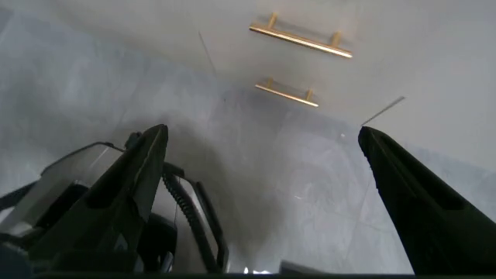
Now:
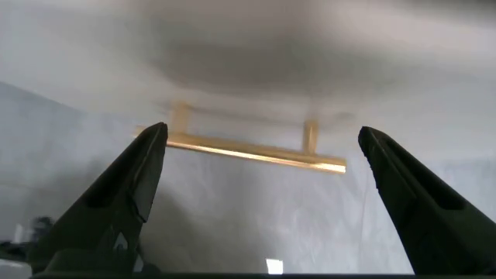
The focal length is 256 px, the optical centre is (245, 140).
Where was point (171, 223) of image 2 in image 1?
[210, 172]
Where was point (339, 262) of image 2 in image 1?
[336, 232]
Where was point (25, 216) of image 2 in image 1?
[108, 145]
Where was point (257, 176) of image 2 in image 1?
[283, 150]
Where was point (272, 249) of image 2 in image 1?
[283, 209]
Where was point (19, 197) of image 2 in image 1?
[106, 131]
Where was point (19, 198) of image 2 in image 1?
[106, 132]
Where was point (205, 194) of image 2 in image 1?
[240, 156]
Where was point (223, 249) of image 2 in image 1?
[245, 201]
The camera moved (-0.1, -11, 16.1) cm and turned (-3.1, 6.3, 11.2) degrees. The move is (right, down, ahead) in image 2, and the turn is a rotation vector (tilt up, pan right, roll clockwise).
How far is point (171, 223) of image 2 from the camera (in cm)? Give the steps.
Match in image 1: (210, 172)
Lens distortion: small
Without the rotation = (210, 172) rotated by (3.1, -6.3, -11.2) degrees = (187, 168)
Parallax in y = 168 - 223 = -55 px
Pixels from centre = 168 - 140 = 28 px
Depth = (focal length * move down - pixels from centre * move ahead) / parallax = (256 * (-11) - 28 * 16.1) / (-55) = (-2816 - 450.8) / (-55) = -3266.8 / (-55) = 59.4 cm
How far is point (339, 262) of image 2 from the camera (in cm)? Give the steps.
Match in image 1: (336, 232)
Lens distortion: small
Without the rotation = (336, 232) rotated by (3.1, -6.3, -11.2) degrees = (318, 198)
Parallax in y = 198 - 262 = -64 px
Pixels from centre = 198 - 140 = 58 px
Depth = (focal length * move down - pixels from centre * move ahead) / parallax = (256 * (-11) - 58 * 16.1) / (-64) = (-2816 - 933.8) / (-64) = -3749.8 / (-64) = 58.6 cm
